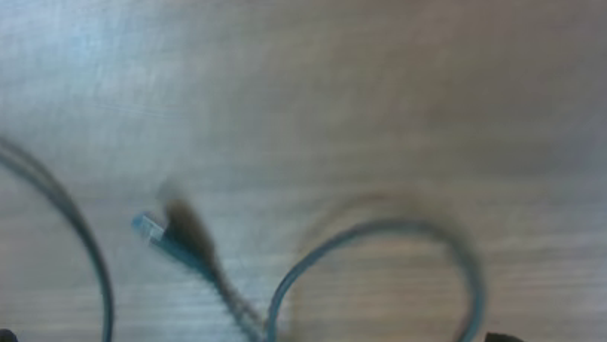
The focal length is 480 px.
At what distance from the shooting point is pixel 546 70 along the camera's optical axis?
176 mm

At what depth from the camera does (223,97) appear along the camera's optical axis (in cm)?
20.0

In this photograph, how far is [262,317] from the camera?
238mm

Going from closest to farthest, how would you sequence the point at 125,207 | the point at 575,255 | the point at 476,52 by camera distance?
the point at 476,52 < the point at 575,255 < the point at 125,207

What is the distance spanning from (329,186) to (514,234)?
75 mm

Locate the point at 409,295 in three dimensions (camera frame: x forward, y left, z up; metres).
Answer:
(0.218, -0.047, -0.055)

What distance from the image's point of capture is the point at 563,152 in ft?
0.61

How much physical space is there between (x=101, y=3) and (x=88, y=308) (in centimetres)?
16.5

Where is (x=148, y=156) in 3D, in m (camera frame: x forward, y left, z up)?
(0.217, 0.072, 0.006)

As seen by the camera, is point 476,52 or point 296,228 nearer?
point 476,52

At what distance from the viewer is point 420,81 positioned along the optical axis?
18.5 cm

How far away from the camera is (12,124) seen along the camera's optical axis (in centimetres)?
22.4

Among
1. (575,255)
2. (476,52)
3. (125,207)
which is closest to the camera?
(476,52)

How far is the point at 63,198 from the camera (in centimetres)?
23.4

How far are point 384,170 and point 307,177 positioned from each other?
3.2 cm

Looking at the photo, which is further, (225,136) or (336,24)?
(225,136)

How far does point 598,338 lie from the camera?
20.9 centimetres

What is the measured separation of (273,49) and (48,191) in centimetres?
13.9

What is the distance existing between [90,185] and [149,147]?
4.1 centimetres

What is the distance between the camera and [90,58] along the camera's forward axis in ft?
0.67

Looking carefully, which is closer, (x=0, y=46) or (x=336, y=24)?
(x=336, y=24)

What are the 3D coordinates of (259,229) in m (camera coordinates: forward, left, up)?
(0.220, 0.021, -0.027)

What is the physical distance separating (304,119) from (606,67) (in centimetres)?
10.5
